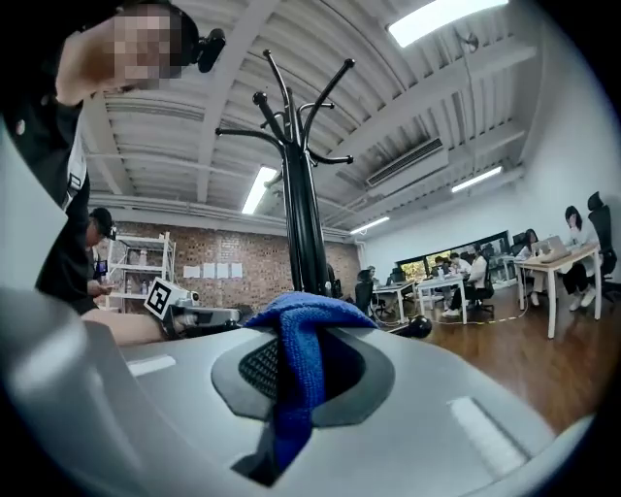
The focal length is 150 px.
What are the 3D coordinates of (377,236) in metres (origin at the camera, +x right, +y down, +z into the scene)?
(2.531, -0.330, 5.120)

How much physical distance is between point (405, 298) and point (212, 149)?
556.9 cm

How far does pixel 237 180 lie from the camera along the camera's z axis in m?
2.409

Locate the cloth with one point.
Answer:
[296, 339]

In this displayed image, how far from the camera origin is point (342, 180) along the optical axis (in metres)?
2.824

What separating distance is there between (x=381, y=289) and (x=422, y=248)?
2.350 metres

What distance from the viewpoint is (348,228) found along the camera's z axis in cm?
502.1

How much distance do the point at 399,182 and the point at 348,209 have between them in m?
1.252

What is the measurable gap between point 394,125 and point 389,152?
34.53 inches

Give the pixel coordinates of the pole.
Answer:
(302, 234)

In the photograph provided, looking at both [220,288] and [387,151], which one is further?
[220,288]

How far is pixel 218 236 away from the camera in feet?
9.473

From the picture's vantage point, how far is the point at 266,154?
2.024 meters

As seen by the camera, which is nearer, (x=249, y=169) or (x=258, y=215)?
(x=249, y=169)

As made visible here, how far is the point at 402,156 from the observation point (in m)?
1.979

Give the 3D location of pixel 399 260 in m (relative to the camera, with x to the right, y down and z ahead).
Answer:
(3.095, 0.529, 4.579)

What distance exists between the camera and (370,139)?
159.2 cm

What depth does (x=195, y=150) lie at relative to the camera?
1.611 m

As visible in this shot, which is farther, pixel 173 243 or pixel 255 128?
pixel 173 243
